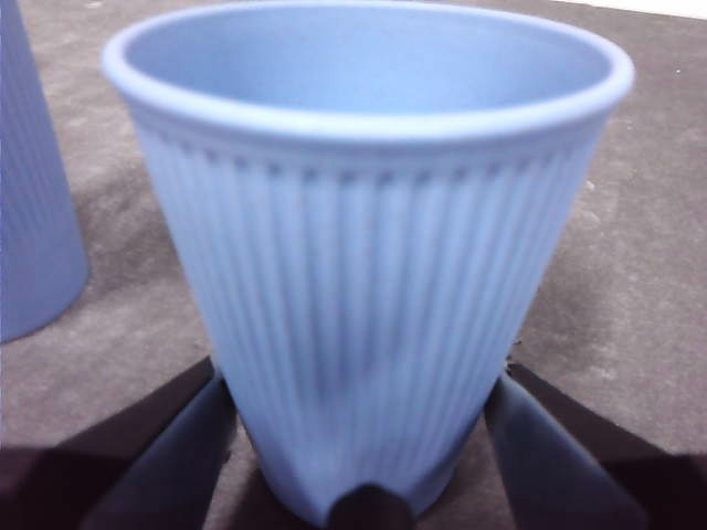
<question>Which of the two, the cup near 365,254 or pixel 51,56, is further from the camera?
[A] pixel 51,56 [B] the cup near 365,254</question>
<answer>A</answer>
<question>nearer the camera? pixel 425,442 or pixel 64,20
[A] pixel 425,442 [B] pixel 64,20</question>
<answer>A</answer>
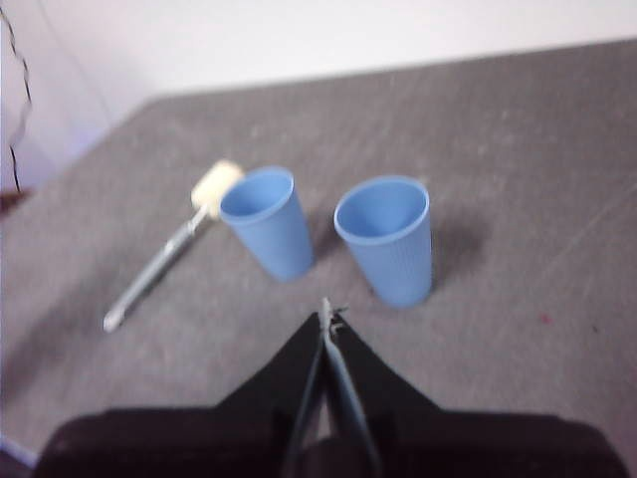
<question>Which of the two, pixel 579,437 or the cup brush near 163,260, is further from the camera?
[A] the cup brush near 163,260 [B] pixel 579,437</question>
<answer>A</answer>
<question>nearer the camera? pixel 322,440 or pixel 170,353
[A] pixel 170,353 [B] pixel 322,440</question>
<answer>B</answer>
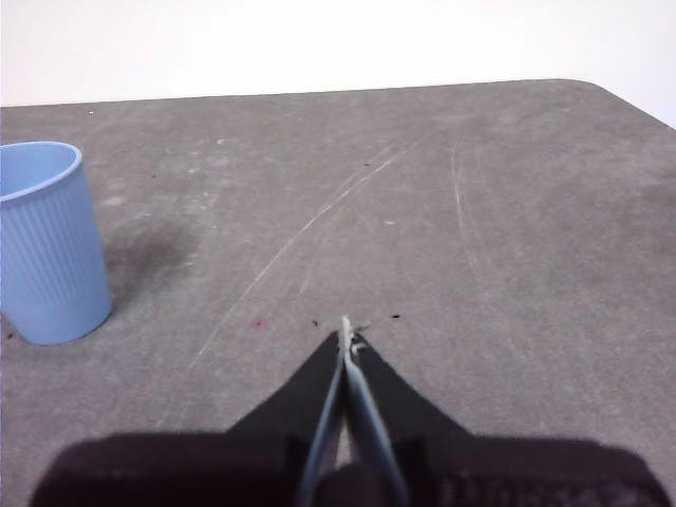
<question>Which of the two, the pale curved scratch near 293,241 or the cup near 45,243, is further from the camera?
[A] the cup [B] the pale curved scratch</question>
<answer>B</answer>
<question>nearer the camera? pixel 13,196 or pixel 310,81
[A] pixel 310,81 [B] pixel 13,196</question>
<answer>B</answer>
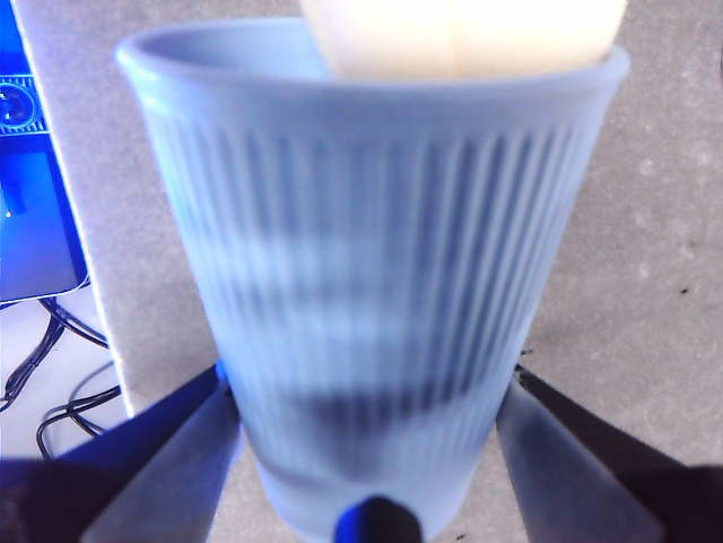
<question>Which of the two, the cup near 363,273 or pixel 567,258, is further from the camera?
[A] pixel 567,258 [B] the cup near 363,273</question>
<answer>A</answer>
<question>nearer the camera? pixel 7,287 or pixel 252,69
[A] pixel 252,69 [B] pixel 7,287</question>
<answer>A</answer>
